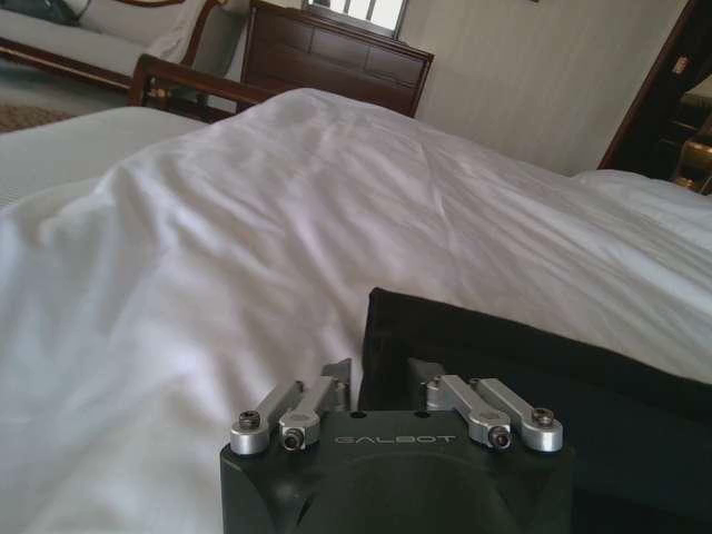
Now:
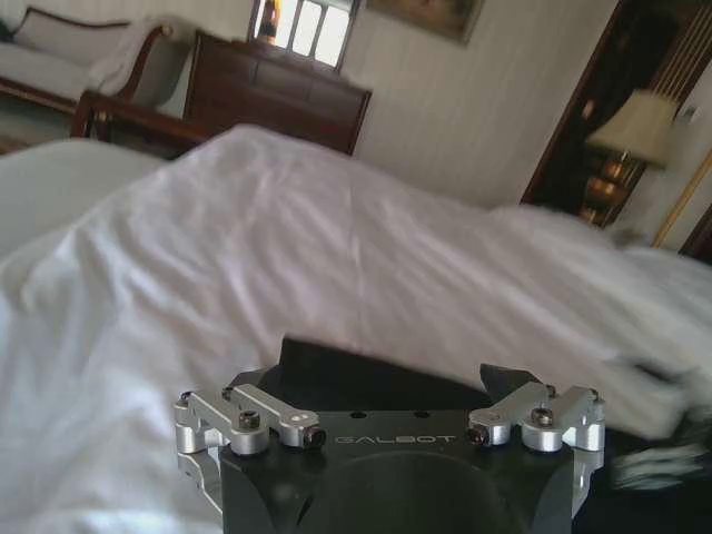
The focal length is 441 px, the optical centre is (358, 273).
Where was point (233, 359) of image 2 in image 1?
[306, 318]
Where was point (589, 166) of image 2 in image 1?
[683, 127]
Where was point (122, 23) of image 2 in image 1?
[178, 1]
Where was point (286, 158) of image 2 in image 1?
[349, 115]
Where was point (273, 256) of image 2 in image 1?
[344, 205]
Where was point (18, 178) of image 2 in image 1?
[74, 140]
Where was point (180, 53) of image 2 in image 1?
[235, 25]
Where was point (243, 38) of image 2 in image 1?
[297, 5]
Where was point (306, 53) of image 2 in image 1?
[363, 18]
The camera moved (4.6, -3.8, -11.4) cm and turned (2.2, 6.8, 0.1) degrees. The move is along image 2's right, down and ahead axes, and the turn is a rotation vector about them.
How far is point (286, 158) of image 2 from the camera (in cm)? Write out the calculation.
Match in image 1: (349, 115)
Lens distortion: small
Without the rotation = (349, 115) rotated by (-2.2, -6.8, -0.1) degrees = (296, 133)
Disparity in y = 133 - 158 = -25 px
Pixels from centre = 133 - 273 = -140 px
Depth = (focal length * move down - pixels from centre * move ahead) / disparity = (441 * (-3.8) - (-140) * (-11.4)) / (-25) = (-1675.8 - 1596) / (-25) = -3271.8 / (-25) = 130.9 cm
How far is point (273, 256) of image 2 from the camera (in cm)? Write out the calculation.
Match in image 1: (344, 205)
Lens distortion: small
Without the rotation = (344, 205) rotated by (-2.2, -6.8, -0.1) degrees = (291, 222)
Disparity in y = 222 - 256 = -34 px
Pixels from centre = 222 - 273 = -51 px
Depth = (focal length * move down - pixels from centre * move ahead) / disparity = (441 * (-3.8) - (-51) * (-11.4)) / (-34) = (-1675.8 - 581.4) / (-34) = -2257.2 / (-34) = 66.4 cm
